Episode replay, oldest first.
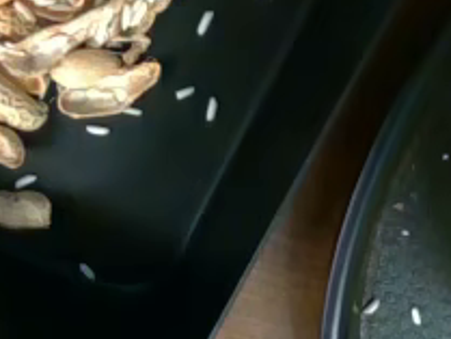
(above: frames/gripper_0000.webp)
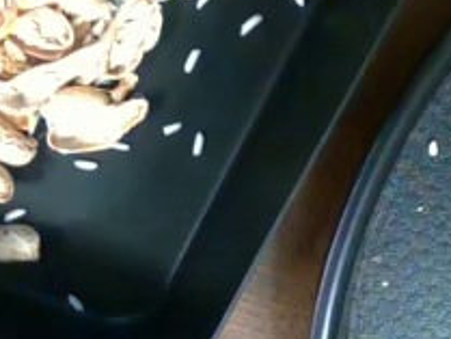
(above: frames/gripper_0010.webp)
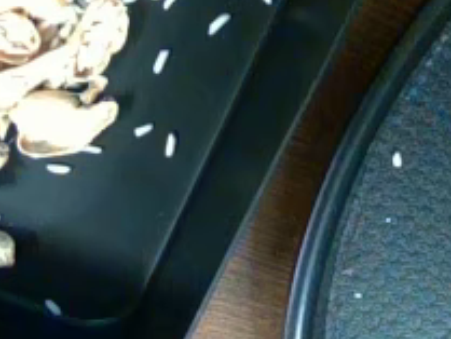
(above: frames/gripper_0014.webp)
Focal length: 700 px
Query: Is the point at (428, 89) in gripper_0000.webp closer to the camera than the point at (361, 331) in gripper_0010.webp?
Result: yes
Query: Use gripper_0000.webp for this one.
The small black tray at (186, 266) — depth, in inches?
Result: 8.3
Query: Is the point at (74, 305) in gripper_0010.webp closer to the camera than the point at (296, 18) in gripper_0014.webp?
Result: no
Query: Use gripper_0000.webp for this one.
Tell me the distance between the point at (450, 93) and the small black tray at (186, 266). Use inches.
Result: 3.7
